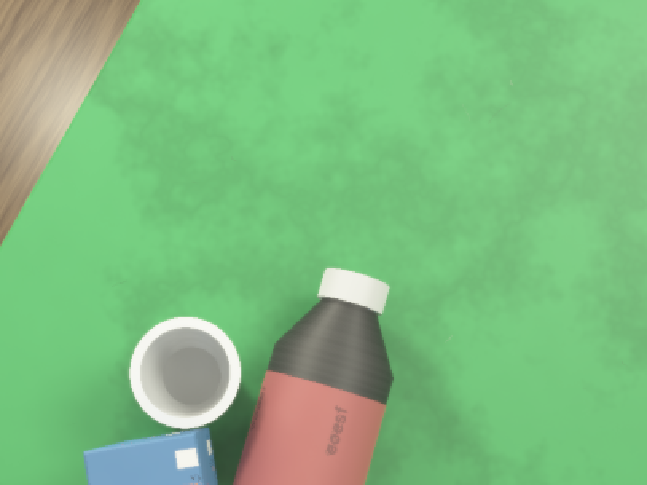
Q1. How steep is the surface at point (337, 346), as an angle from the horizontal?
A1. 30 degrees

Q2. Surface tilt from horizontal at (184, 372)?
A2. 0 degrees

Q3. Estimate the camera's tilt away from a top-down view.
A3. 10 degrees

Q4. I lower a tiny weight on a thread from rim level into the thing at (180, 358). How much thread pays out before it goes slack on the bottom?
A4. 46 mm

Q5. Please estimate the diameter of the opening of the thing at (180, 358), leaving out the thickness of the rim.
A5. 38 mm

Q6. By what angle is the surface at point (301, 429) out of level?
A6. 14 degrees

